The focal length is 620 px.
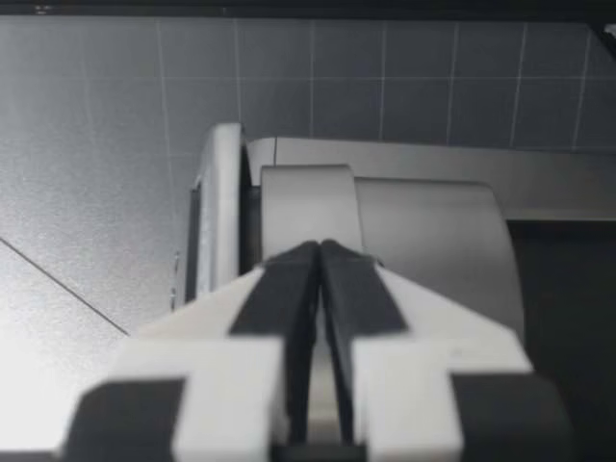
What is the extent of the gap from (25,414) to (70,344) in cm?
7.2

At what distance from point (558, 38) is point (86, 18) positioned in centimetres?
30.6

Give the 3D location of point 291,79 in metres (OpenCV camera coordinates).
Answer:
(-0.024, -0.097, 0.399)

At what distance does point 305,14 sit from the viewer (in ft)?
1.226

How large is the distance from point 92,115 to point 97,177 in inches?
1.62

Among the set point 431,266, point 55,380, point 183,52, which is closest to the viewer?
point 431,266

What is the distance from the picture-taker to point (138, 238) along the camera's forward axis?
427mm

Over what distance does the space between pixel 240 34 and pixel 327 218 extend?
0.753ft

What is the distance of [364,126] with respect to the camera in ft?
1.372

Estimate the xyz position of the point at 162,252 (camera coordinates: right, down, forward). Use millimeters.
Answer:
(-116, 18, 432)

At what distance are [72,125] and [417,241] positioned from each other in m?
0.285

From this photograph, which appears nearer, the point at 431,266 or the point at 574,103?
the point at 431,266

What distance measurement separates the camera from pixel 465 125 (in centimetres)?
42.7

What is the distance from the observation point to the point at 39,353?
0.451 m

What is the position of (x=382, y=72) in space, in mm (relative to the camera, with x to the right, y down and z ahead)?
(36, -103, 406)

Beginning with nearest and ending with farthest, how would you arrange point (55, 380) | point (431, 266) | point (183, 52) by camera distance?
1. point (431, 266)
2. point (183, 52)
3. point (55, 380)

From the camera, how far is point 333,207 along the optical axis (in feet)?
0.648

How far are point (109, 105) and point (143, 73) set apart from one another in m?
0.031

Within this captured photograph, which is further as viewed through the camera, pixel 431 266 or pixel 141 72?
pixel 141 72

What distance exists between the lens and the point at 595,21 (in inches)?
16.08

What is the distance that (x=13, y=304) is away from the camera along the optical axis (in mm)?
437

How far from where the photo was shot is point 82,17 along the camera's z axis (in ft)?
1.232
